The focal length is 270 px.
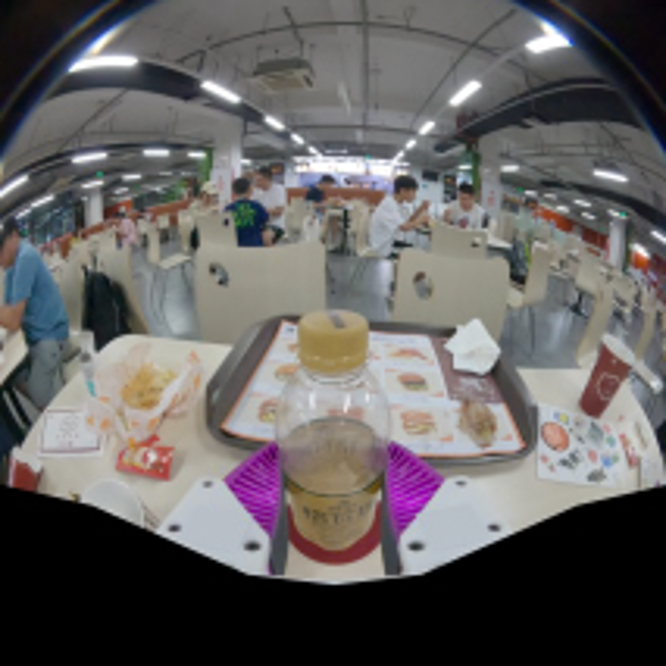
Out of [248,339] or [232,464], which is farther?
[248,339]

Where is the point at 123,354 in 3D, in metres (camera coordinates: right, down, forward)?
(-0.401, 0.040, 0.405)

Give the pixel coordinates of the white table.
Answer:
(564, 504)

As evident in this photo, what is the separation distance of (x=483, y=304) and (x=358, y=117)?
253.72 inches

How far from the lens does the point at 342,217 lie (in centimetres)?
376.0

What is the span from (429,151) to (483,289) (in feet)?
23.36

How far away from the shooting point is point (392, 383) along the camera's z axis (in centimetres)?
35.9

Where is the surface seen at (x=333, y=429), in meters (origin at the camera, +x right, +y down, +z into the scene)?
(0.000, 0.035, 0.095)

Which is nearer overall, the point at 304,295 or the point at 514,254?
the point at 304,295

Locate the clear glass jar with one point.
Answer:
(333, 426)

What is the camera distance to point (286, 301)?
2.156ft

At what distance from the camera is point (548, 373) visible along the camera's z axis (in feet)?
1.26

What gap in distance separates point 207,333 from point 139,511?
0.60 m

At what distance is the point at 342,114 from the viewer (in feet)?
15.29

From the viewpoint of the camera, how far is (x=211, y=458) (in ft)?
0.83

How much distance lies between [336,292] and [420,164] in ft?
17.77

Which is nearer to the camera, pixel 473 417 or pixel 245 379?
pixel 473 417

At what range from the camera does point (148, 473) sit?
0.21 meters

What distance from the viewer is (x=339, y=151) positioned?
590.5cm
